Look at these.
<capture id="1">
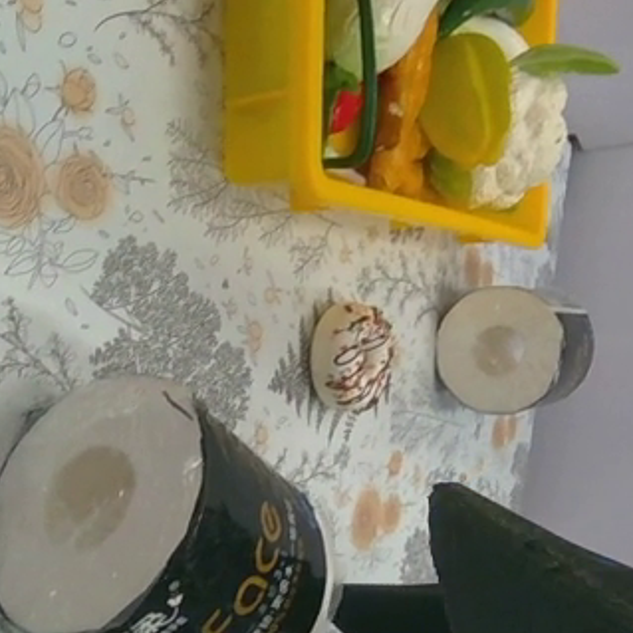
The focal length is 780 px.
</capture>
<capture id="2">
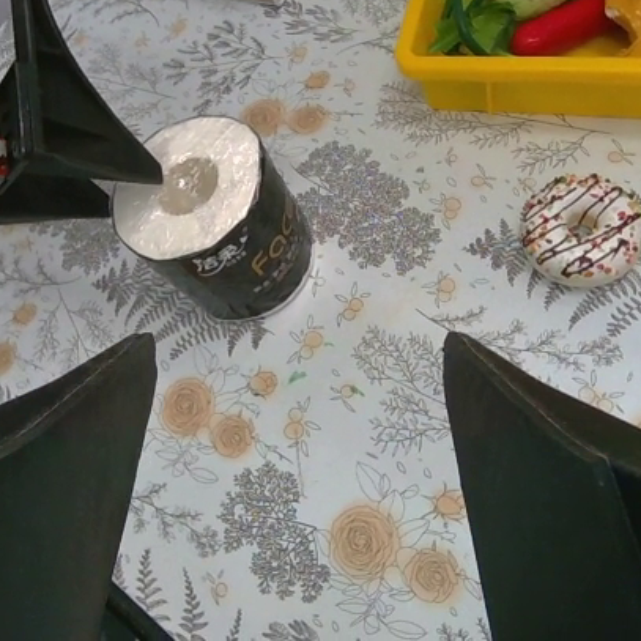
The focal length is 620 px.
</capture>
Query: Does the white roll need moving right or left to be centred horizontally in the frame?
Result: right
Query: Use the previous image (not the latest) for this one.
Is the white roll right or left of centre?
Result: right
